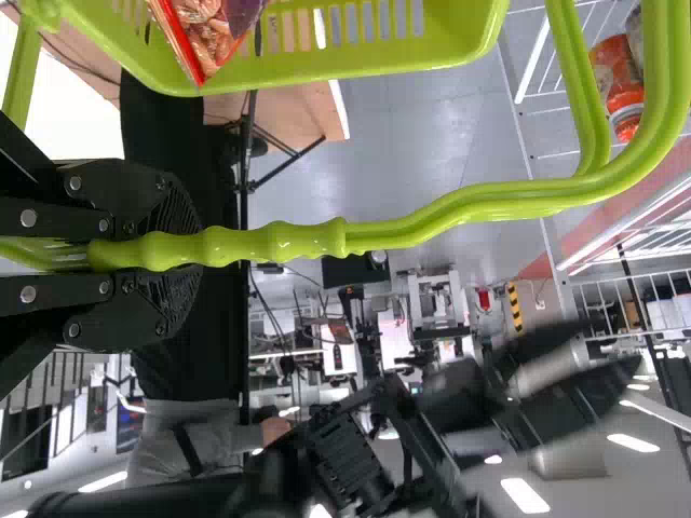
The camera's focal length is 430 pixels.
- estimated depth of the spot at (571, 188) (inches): 6
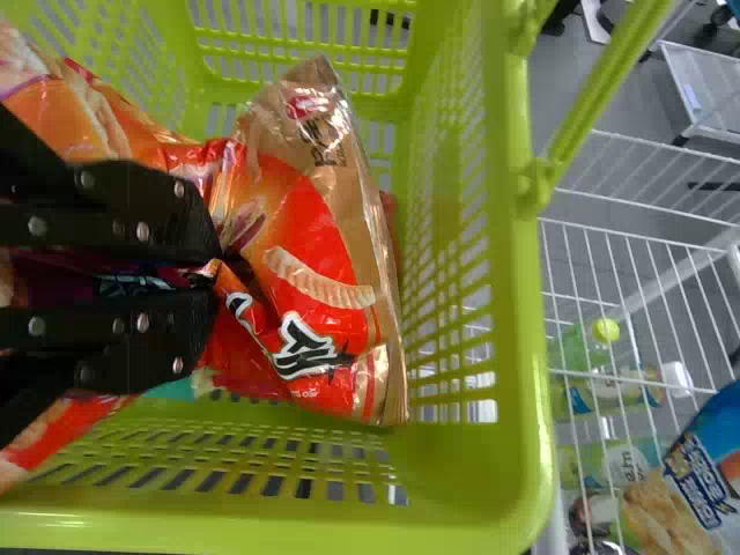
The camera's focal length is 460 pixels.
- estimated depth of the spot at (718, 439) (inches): 12
